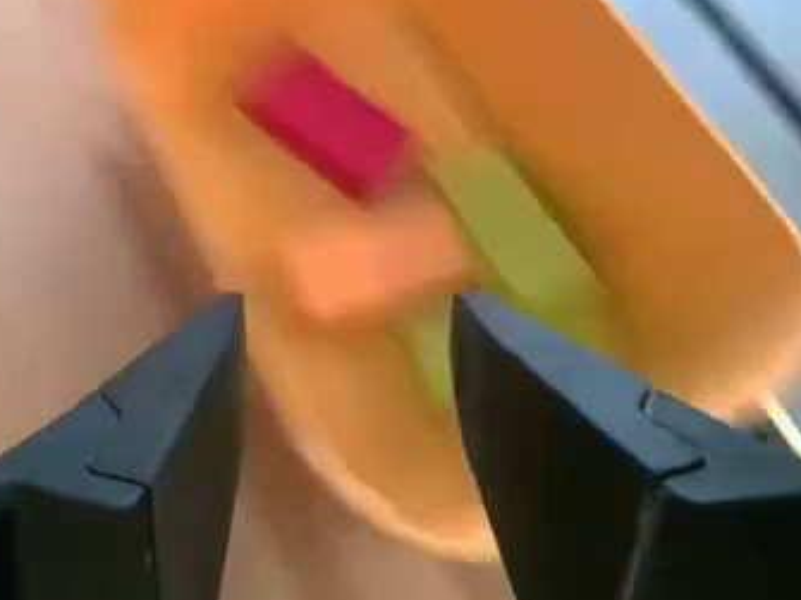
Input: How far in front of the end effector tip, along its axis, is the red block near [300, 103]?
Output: 16.4 cm
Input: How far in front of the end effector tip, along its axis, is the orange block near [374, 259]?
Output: 13.3 cm
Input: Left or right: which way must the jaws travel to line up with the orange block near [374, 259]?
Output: Right
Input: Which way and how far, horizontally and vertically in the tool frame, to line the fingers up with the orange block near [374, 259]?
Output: Right: 1.7 cm, down: 5.4 cm
